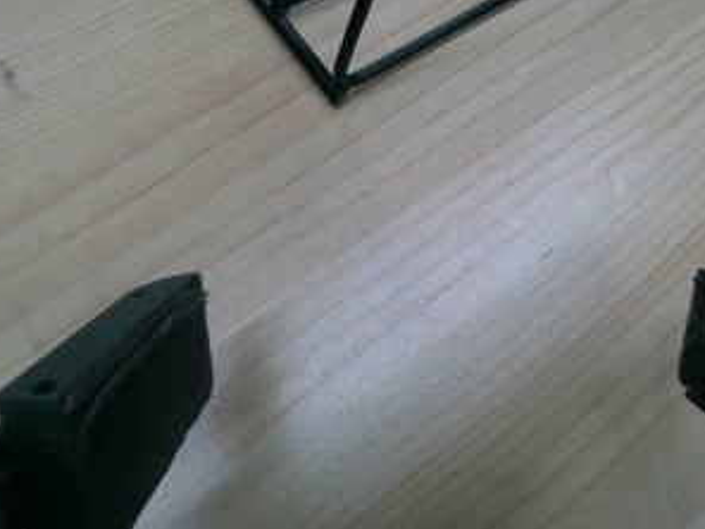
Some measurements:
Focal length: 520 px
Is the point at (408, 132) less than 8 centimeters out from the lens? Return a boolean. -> False
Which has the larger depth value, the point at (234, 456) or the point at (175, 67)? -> point at (175, 67)
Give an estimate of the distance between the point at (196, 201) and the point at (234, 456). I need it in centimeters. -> 6.0
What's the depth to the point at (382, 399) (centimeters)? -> 11.0
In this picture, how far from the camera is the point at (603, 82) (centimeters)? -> 13.3
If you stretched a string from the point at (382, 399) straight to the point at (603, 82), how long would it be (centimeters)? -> 10.1
